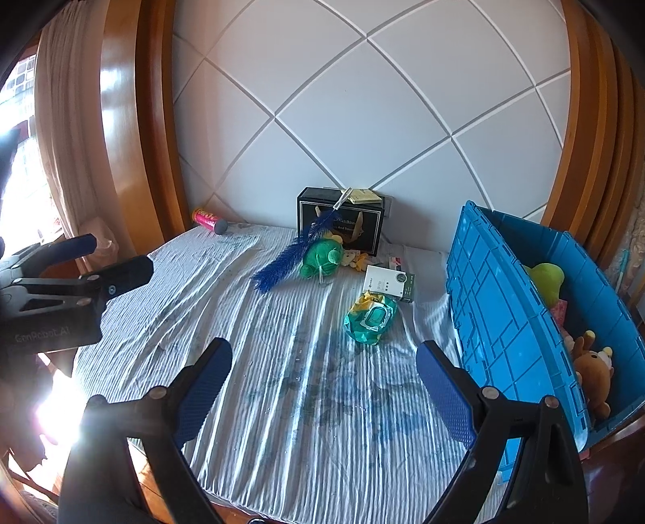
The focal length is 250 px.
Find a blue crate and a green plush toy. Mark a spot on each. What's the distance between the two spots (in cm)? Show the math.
Blue crate: at (514, 348), depth ≈ 26.8 cm
Green plush toy: at (323, 257), depth ≈ 69.7 cm
Offset in the image plane ≈ 31.5 cm
Depth offset = 69.7 - 26.8 = 42.9 cm
Total distance = sqrt(offset in the image plane^2 + depth offset^2) = sqrt(31.5^2 + 42.9^2) = 53.2 cm
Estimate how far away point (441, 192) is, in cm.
76.7
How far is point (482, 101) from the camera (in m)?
0.528
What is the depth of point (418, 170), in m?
0.744
